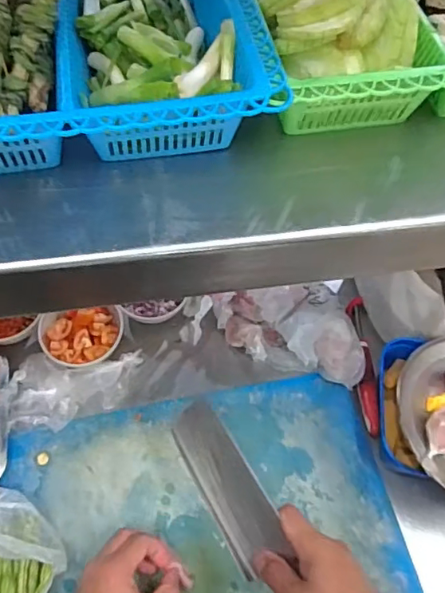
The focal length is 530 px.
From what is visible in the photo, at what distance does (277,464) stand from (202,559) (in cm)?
13.6

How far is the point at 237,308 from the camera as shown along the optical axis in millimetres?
721

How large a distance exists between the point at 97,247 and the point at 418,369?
1.619ft

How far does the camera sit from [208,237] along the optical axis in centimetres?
28.4

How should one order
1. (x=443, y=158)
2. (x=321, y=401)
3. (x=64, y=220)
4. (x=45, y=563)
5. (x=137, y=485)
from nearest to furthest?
(x=64, y=220) < (x=443, y=158) < (x=45, y=563) < (x=137, y=485) < (x=321, y=401)

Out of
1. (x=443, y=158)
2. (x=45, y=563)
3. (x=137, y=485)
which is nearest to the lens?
(x=443, y=158)

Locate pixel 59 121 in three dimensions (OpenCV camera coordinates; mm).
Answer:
(-79, -85, 249)

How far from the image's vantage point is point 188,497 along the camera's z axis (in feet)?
2.10

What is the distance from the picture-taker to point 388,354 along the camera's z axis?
690mm

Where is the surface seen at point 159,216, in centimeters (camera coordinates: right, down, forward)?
(-3.5, -4.4, 28.7)

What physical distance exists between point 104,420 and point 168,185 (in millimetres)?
448

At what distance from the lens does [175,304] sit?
2.433ft

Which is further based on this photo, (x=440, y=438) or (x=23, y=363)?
(x=23, y=363)

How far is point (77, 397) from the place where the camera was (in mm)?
680

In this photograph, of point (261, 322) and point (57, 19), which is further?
point (261, 322)

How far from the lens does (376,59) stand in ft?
1.03

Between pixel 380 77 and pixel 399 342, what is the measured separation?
1.550ft

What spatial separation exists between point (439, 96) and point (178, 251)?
193mm

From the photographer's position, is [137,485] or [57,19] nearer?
[57,19]

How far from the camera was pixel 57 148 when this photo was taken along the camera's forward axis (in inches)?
11.45

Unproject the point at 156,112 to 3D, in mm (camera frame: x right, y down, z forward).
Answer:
(-33, -91, 255)

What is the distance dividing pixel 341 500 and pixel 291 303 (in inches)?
9.56

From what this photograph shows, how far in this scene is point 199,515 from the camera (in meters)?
0.63
